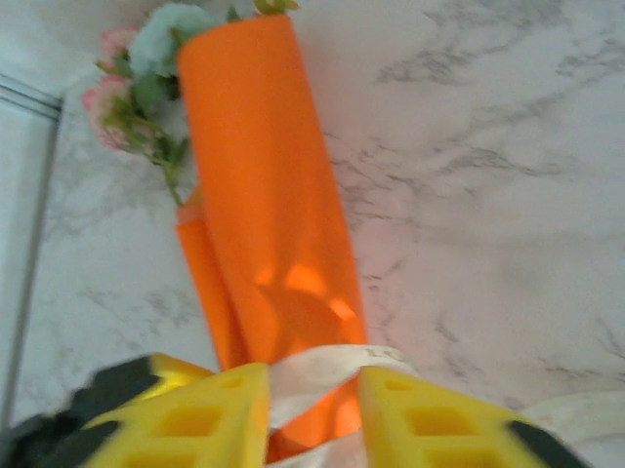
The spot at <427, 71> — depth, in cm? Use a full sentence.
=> The distance from the camera to the spot at <427, 71> comes out to 26.3 centimeters.
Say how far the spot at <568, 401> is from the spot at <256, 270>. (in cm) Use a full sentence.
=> The segment joining the spot at <568, 401> and the spot at <256, 270> has a length of 16.7 centimeters.
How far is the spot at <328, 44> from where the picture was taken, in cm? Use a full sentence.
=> Along the camera's viewing axis, the spot at <328, 44> is 31.7 centimeters out.
